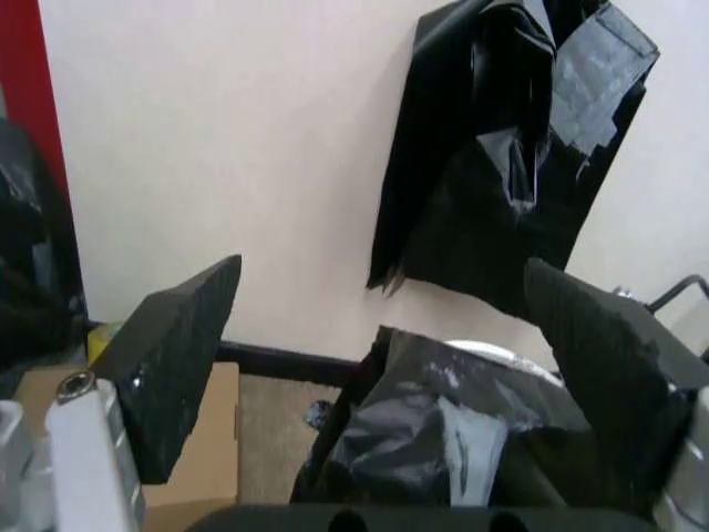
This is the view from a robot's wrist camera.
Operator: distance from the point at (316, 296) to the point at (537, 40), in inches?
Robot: 16.5 inches
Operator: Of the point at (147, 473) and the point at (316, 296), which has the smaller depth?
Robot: Should be the point at (147, 473).
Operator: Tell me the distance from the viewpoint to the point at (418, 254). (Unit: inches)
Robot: Close to 21.2 inches.
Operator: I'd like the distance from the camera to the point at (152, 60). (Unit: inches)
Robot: I'd estimate 18.2 inches.
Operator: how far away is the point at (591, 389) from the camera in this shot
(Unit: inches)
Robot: Somewhere near 3.7 inches.
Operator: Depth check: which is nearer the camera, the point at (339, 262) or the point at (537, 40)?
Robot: The point at (537, 40), I think.
